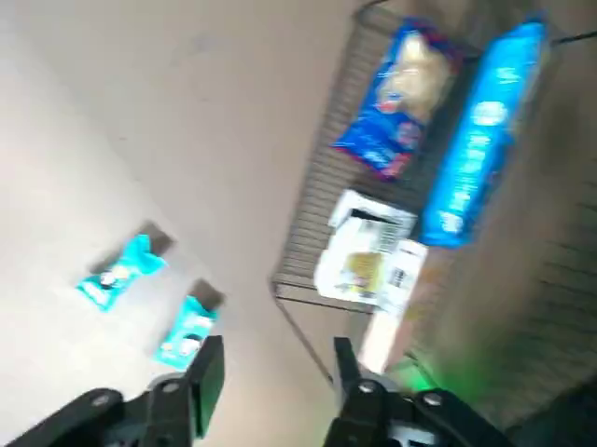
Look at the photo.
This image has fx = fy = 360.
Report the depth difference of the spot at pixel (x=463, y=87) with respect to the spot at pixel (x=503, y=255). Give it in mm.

I'd say -127 mm.

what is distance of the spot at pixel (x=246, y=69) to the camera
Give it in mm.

Its depth is about 475 mm.

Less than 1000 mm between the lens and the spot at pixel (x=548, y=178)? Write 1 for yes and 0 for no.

1

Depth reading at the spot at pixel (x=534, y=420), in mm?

It's about 762 mm away.

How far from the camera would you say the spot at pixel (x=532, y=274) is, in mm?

Estimated at 652 mm.

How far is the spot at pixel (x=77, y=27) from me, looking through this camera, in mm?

It's 431 mm away.

